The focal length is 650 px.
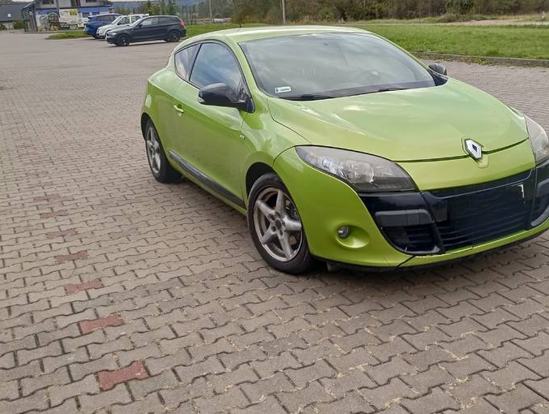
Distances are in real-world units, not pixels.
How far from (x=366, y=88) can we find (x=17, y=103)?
11.4m

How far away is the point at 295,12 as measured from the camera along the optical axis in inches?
2573

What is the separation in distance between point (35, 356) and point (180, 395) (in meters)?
0.95

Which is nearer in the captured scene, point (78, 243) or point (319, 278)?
point (319, 278)

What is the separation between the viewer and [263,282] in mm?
4321

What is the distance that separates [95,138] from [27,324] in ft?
20.1

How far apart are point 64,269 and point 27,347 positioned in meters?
1.15

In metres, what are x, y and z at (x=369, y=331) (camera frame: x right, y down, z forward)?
(0.52, 0.68, 3.59)

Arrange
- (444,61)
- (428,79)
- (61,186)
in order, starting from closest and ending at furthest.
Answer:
(428,79) < (61,186) < (444,61)

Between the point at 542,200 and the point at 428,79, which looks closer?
the point at 542,200

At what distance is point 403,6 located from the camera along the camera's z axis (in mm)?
61680

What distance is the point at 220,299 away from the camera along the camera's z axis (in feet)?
13.5

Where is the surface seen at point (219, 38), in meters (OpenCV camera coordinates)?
(-0.48, -1.47, 5.66)

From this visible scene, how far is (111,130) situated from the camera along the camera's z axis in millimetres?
10329

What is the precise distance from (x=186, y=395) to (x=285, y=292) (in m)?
1.18

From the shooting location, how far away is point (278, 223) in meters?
4.37

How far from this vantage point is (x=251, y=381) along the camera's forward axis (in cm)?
320

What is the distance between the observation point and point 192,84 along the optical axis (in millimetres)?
5834

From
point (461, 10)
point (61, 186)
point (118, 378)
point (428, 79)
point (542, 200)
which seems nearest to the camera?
point (118, 378)

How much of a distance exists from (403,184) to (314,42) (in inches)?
84.0

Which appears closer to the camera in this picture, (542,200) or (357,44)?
(542,200)

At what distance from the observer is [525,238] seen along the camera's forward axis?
408cm

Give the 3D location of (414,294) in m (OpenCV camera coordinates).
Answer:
(0.86, 0.53, 4.00)
